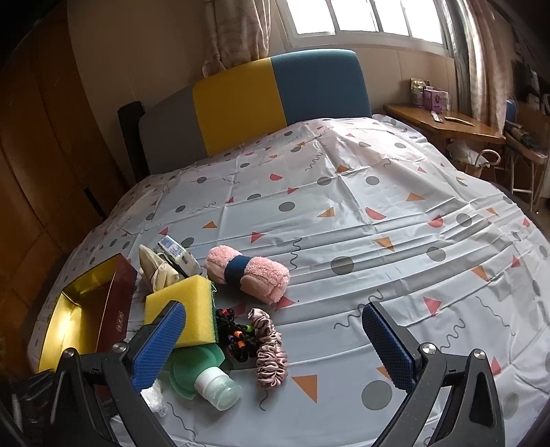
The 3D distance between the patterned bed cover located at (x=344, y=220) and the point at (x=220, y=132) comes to 74.4 cm.
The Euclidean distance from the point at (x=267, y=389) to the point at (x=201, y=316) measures 9.9 cm.
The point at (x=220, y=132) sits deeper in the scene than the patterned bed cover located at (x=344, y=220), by 49.5 cm.
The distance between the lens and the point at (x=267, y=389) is 17.3 cm.
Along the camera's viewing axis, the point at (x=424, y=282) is 20.9 cm out.
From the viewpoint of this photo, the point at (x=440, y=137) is 52.8 cm away.
